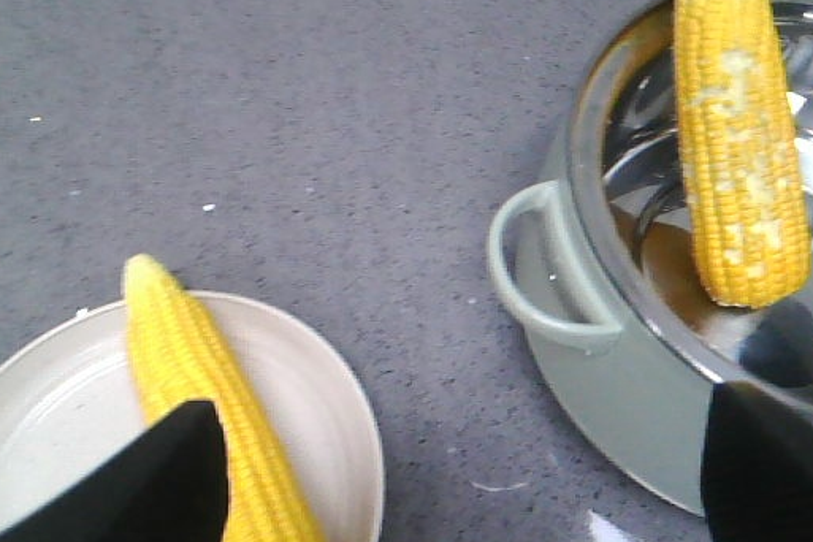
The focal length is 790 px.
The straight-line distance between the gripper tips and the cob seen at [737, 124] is 26 centimetres.
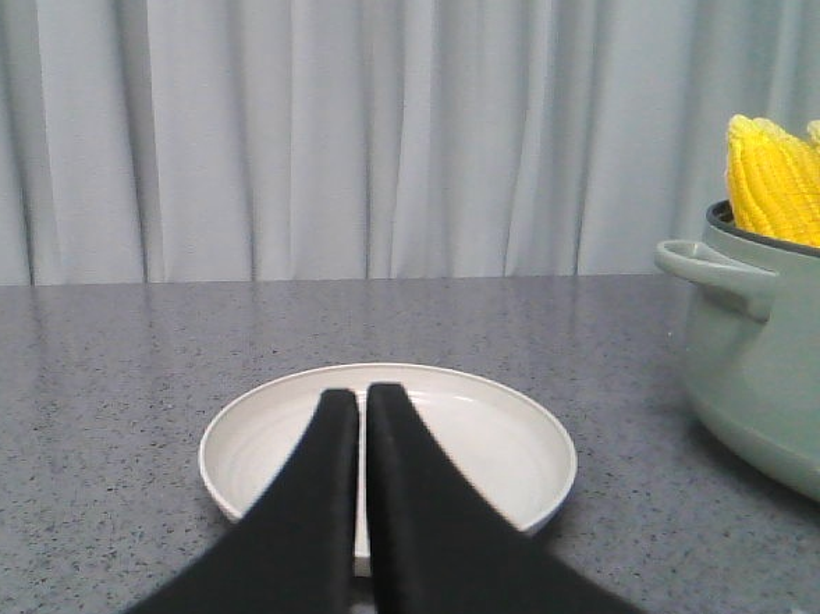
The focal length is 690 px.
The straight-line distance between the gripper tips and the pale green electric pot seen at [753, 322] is 30 centimetres.
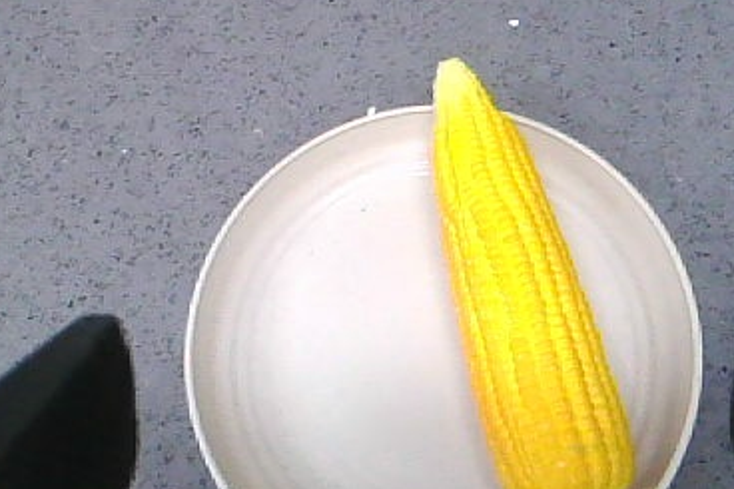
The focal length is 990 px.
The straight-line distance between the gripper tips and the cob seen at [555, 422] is 23 centimetres.
